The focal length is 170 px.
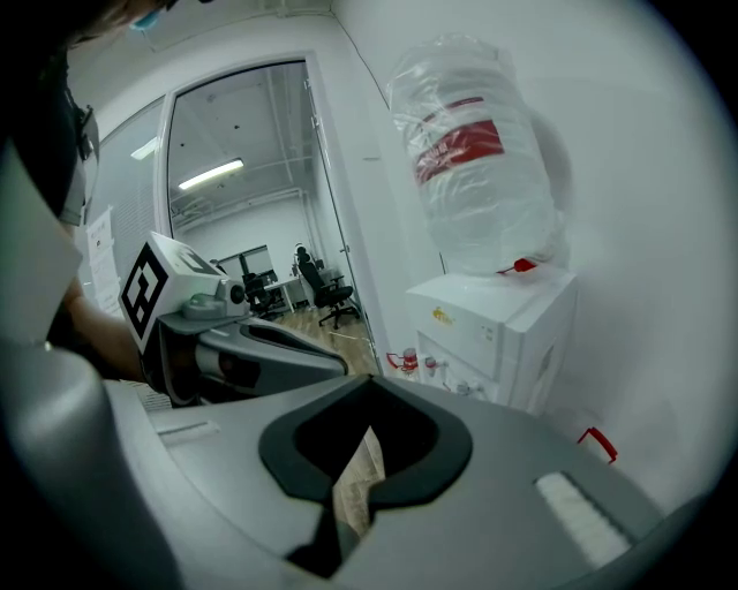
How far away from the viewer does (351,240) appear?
0.830 meters

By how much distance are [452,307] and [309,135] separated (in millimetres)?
3734

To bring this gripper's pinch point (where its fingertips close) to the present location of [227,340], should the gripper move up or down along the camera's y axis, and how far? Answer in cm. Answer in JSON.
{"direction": "up", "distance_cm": 2.1}

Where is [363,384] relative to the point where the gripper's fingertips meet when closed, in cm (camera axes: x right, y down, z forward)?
(0.2, 0.0, -1.3)

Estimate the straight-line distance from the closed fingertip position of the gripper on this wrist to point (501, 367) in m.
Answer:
0.219

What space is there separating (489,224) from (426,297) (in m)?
0.181

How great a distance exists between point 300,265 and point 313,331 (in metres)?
1.034

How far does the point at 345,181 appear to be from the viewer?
76.5 cm

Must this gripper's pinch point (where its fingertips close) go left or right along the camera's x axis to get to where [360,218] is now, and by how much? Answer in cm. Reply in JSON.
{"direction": "left", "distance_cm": 5.1}

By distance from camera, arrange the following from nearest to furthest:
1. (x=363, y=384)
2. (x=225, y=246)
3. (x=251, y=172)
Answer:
(x=363, y=384)
(x=251, y=172)
(x=225, y=246)

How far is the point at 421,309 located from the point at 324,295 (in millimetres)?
2347

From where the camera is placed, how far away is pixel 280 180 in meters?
3.401

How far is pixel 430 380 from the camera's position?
48.5 centimetres

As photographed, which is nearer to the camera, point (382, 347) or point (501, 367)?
point (501, 367)

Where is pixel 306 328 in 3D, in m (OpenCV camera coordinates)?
(-1.094, 0.607, 2.756)

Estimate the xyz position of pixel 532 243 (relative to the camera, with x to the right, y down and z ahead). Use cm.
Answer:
(24.2, -7.4, 20.3)

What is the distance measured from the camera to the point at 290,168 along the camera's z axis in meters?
3.088

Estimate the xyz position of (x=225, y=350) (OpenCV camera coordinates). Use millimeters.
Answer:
(-89, 36, 84)

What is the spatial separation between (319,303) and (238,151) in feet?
10.966

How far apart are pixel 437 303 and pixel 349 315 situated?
262.6 cm

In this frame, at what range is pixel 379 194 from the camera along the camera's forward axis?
814 mm

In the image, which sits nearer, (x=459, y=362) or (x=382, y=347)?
(x=459, y=362)

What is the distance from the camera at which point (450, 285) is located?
0.345m

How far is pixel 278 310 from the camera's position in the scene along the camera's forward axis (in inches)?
154.37

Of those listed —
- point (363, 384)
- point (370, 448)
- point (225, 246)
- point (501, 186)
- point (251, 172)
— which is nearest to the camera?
point (363, 384)

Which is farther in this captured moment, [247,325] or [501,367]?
[501,367]

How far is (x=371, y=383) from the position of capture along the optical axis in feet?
0.319
